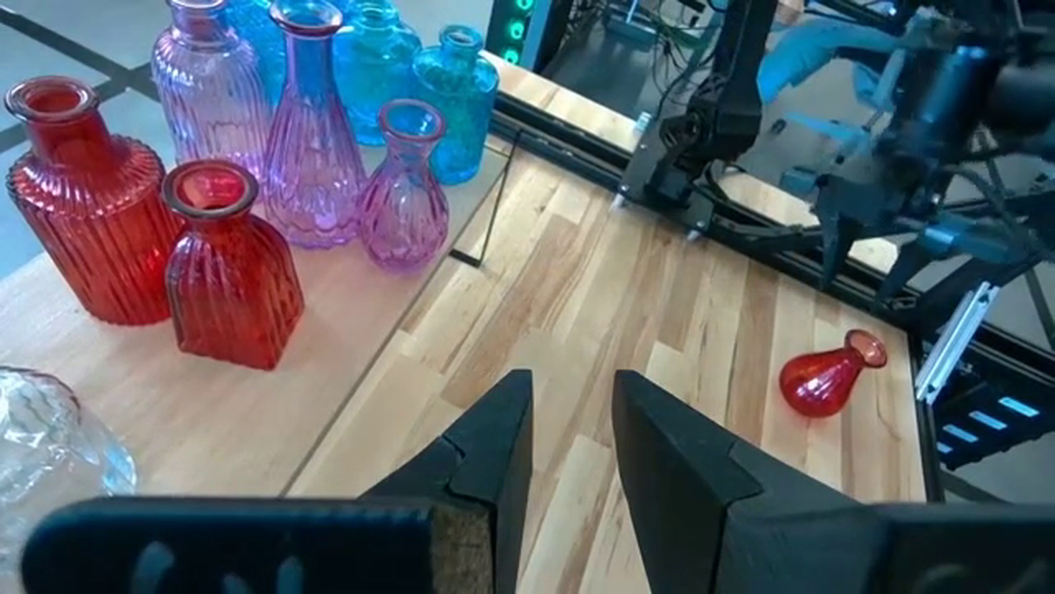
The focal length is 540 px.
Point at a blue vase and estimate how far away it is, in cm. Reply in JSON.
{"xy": [455, 76], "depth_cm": 36.9}
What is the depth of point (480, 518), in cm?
4.9
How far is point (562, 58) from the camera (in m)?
2.29
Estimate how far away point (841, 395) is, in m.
0.54
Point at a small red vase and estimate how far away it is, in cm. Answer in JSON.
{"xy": [818, 377], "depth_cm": 53.9}
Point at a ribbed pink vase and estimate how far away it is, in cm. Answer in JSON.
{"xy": [404, 223], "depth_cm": 32.5}
